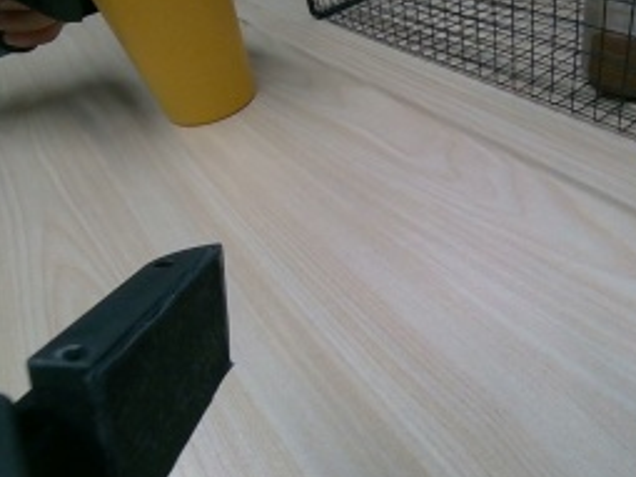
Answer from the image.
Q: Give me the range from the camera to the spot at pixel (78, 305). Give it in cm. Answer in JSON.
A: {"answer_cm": 24.7}
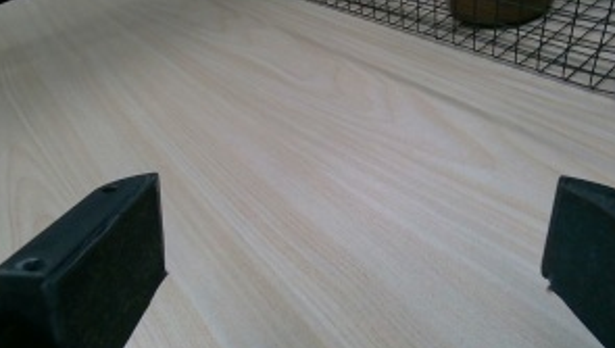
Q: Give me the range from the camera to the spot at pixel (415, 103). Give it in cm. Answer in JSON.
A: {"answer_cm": 23.6}
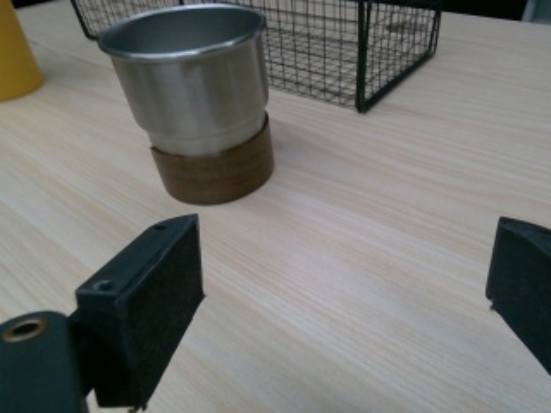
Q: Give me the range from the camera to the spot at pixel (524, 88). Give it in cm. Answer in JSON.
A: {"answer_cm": 28.4}
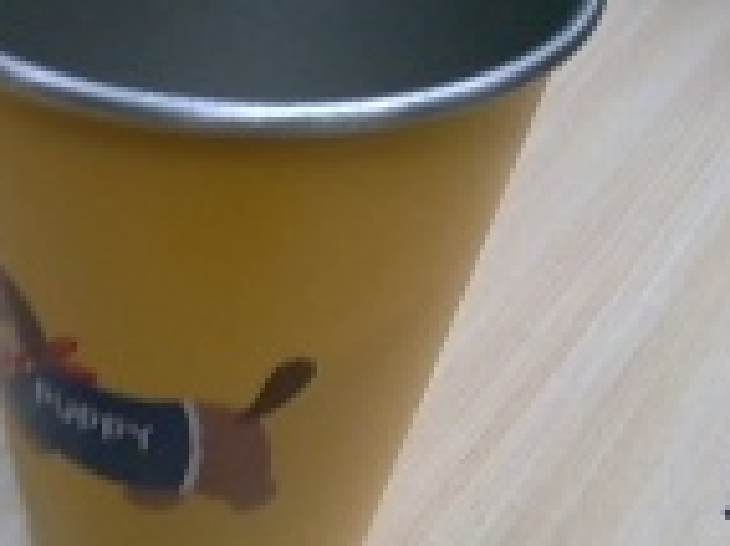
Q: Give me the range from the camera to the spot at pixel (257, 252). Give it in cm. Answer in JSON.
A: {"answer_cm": 11.6}
